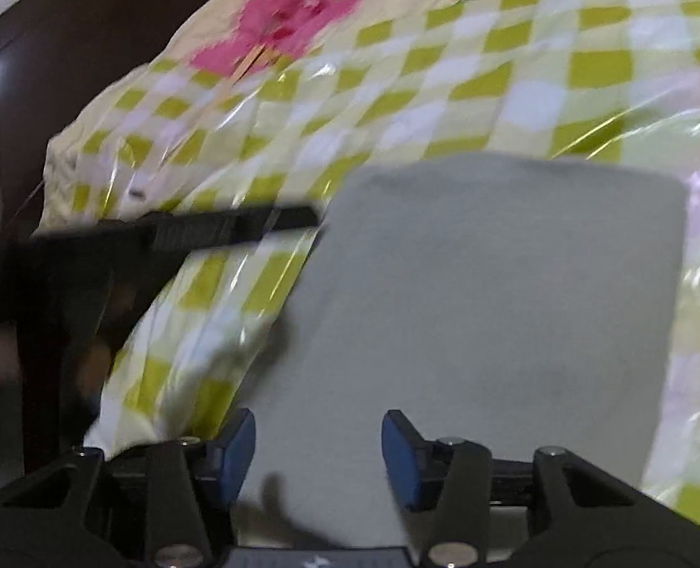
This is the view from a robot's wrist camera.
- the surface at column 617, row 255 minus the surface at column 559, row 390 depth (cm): 2.9
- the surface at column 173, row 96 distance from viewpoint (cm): 77.8
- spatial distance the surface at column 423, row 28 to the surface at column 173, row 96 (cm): 48.1
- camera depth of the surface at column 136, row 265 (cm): 16.3
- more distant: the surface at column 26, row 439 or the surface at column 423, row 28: surface at column 423, row 28
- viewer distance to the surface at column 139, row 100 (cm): 77.2
